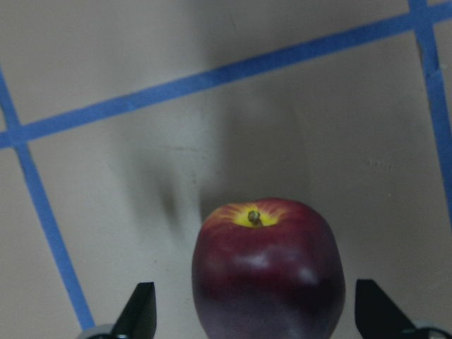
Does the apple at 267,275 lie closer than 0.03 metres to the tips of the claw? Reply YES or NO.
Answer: YES
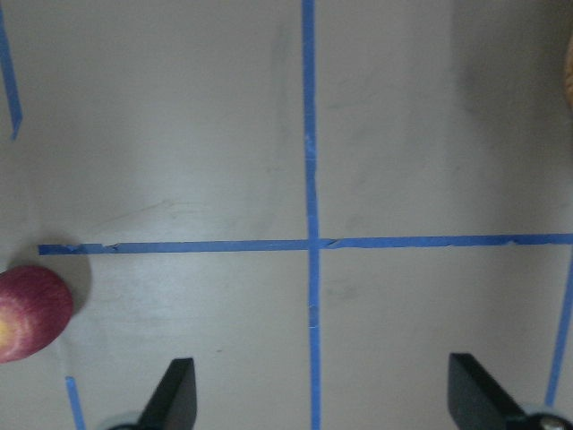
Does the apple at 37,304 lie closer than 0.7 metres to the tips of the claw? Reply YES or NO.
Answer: YES
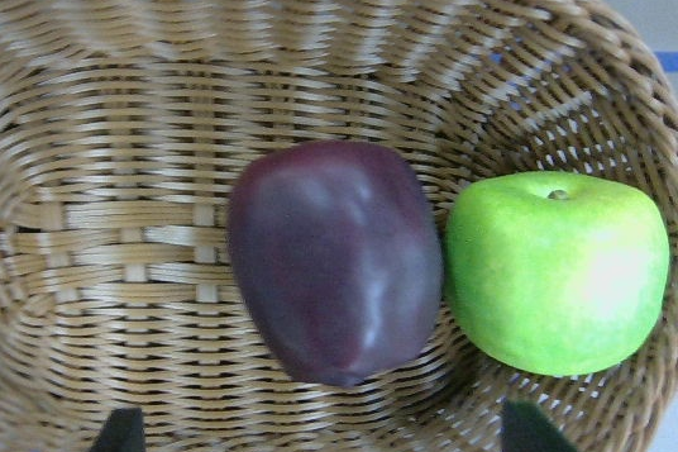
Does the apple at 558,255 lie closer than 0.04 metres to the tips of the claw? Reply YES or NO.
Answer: NO
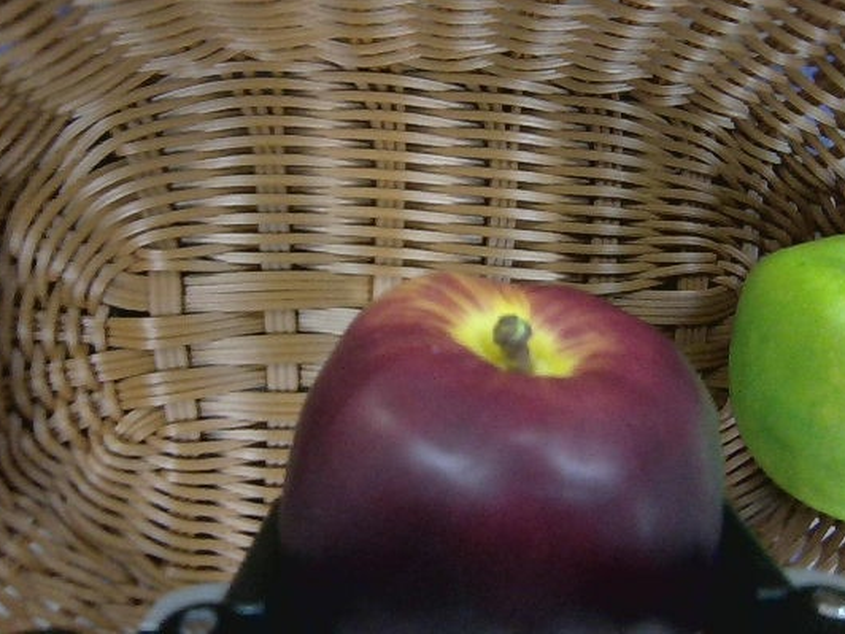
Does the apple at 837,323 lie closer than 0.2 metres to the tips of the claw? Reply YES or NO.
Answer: YES
